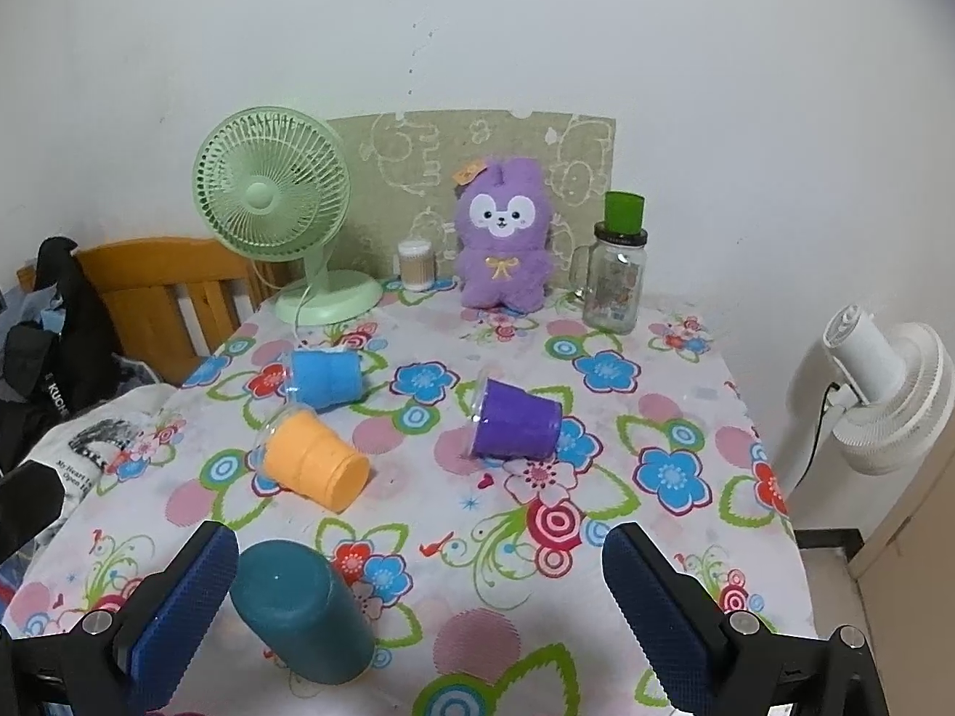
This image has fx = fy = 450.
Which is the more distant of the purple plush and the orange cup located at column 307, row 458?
the purple plush

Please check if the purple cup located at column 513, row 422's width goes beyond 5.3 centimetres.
yes

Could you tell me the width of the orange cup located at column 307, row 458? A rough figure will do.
6 centimetres

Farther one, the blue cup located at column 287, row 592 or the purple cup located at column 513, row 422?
the purple cup

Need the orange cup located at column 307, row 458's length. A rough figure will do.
10 centimetres

